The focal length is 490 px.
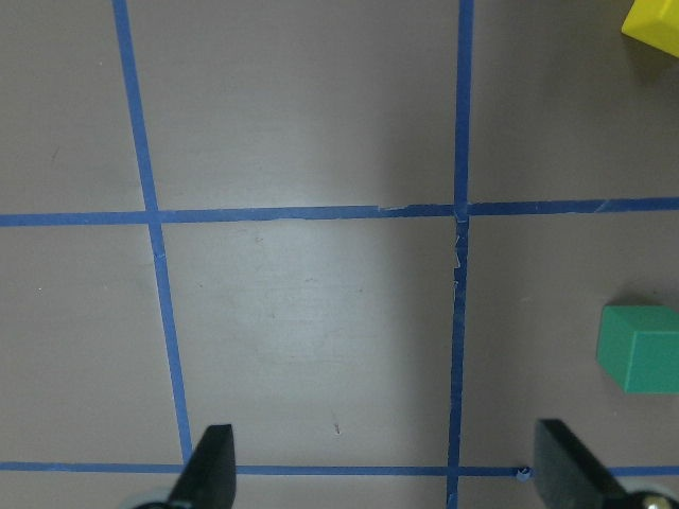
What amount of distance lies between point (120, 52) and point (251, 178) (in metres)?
0.128

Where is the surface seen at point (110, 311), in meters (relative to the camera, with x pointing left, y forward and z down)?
(0.194, 0.412, 0.046)

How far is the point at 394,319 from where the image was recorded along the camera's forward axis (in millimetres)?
400

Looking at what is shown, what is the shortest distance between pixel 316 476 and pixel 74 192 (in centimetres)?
31.9

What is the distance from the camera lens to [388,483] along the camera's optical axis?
1.467 ft

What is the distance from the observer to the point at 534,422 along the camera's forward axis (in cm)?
42.1

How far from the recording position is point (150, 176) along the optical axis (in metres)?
0.377

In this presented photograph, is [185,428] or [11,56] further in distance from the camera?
[185,428]

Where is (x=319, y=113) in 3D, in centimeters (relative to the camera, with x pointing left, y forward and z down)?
(1.6, 35.7, -10.3)

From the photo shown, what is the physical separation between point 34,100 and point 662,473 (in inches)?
23.55

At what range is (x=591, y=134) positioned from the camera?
1.150 ft

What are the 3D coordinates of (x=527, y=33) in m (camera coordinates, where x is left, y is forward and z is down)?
(-0.126, 0.334, -0.152)

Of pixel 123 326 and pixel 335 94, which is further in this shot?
pixel 123 326

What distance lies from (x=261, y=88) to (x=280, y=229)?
4.12 inches

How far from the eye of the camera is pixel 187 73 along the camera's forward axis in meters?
0.354

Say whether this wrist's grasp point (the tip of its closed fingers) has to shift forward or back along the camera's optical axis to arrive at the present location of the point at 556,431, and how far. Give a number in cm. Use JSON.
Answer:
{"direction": "back", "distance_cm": 2.6}

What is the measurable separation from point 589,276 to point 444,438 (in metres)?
0.183

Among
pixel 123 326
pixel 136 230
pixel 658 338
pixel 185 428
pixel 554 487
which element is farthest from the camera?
pixel 185 428

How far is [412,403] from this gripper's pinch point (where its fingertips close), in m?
0.275

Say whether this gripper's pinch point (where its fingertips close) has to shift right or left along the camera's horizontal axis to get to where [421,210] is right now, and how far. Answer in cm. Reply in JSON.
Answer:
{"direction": "right", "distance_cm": 4.8}

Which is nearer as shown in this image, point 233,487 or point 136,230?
point 233,487

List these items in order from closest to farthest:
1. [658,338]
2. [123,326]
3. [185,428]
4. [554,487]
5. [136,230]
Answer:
1. [554,487]
2. [658,338]
3. [136,230]
4. [123,326]
5. [185,428]

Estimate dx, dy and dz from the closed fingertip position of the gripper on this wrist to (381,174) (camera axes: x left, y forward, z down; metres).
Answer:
(-0.017, 0.207, -0.119)

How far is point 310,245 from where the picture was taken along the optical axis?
1.267ft

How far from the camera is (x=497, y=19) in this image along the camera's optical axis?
333mm

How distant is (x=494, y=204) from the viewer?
369 millimetres

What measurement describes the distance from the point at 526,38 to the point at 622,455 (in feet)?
1.162
